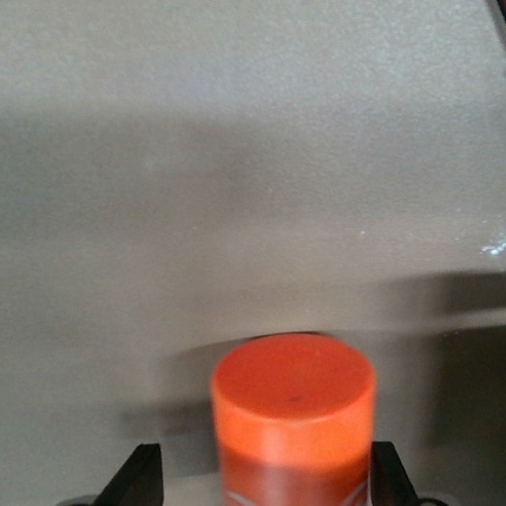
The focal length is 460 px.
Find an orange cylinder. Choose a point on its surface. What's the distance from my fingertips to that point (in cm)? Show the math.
Where the fingertips would meet: at (267, 461), depth ~ 16.4 cm
Orange cylinder: at (290, 394), depth ~ 11.9 cm
Forward = object depth - fingertip depth = 11.9 - 16.4 = -4.5 cm
Right of the fingertips ~ 0.9 cm
Down from the fingertips ~ -3.5 cm
Distance = sqrt(forward**2 + right**2 + down**2) = sqrt((-4.5)**2 + 0.9**2 + (-3.5)**2) = 5.8 cm
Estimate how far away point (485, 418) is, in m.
0.177
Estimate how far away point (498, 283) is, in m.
0.156
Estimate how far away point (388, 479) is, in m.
0.127
